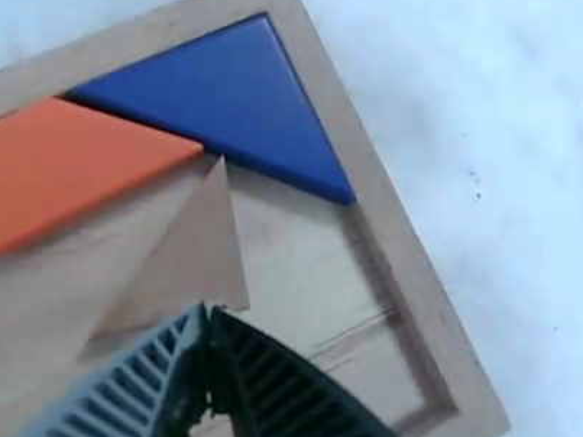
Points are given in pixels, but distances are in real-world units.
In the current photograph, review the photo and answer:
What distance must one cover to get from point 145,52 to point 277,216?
47 millimetres

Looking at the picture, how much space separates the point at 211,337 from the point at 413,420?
6.2cm

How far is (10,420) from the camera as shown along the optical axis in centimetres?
13.3

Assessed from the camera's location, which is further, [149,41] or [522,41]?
[522,41]

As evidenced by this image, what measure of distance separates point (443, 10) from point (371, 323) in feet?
0.27

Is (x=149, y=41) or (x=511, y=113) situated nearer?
(x=149, y=41)

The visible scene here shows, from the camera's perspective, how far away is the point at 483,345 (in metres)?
0.16

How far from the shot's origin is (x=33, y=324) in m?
0.14

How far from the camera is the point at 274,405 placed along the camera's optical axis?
98 mm

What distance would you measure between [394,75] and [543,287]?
0.212 feet

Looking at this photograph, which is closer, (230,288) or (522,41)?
(230,288)

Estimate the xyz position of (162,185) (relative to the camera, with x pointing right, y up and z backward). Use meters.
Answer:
(-0.029, 0.007, -0.144)

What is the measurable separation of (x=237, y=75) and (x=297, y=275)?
48 millimetres

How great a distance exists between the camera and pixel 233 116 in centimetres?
14.5

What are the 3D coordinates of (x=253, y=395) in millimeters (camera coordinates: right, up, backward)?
(-6, -27, -100)

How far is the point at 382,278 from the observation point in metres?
0.15

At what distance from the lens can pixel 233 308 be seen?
0.483 feet

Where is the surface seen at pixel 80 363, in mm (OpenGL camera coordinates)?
(-45, -31, -138)

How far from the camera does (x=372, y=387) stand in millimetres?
152

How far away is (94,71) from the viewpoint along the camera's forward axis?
14.0 cm

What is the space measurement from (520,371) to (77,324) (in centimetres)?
10.5
